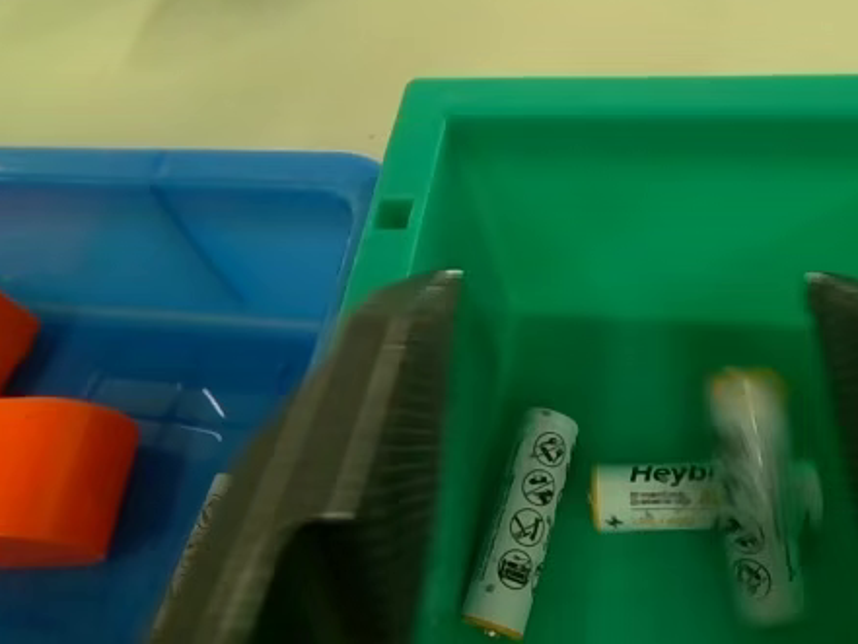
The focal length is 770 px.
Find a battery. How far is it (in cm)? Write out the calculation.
Pixel: (508, 571)
Edge pixels: (490, 632), (552, 411)
Size in the image = sqrt((552 - 490)**2 + (632 - 411)**2) = 230 px
Physical size ~ 5.0 cm
Depth = focal length * physical size / size in the image = 770 * 5.0 / 230 = 16.7 cm
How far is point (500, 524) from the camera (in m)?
0.17
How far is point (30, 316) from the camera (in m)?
0.23
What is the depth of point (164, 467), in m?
0.20
